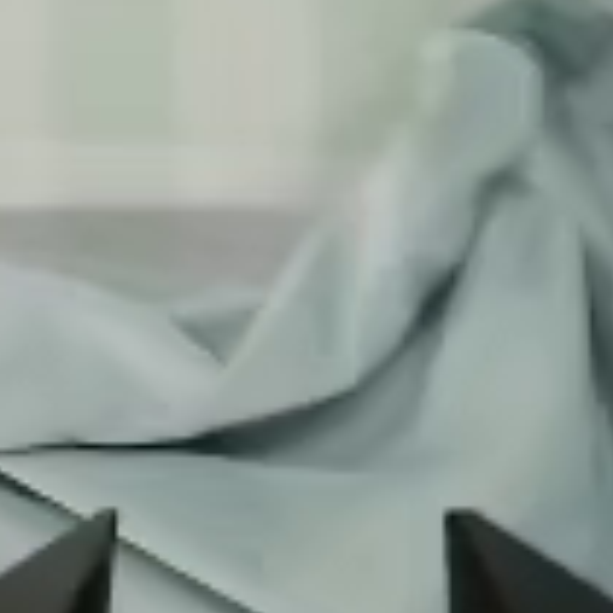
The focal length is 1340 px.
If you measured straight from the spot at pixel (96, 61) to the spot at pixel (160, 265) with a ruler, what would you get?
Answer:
~2.1 in.
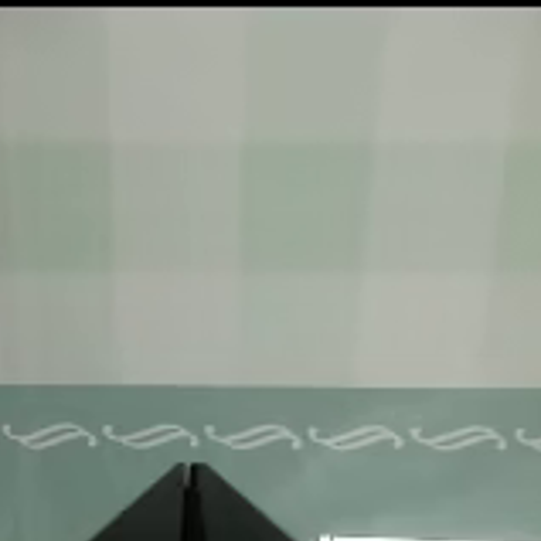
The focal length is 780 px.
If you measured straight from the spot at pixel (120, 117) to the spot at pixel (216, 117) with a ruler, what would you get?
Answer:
~1.2 in.
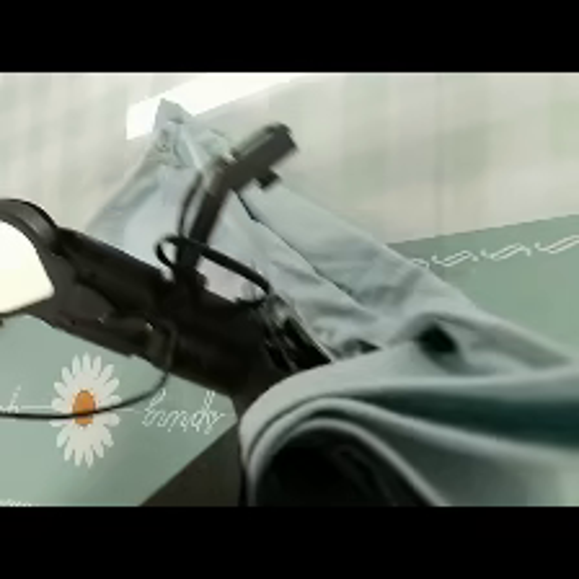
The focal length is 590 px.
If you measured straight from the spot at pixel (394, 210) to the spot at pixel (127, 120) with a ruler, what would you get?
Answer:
~14.0 in.
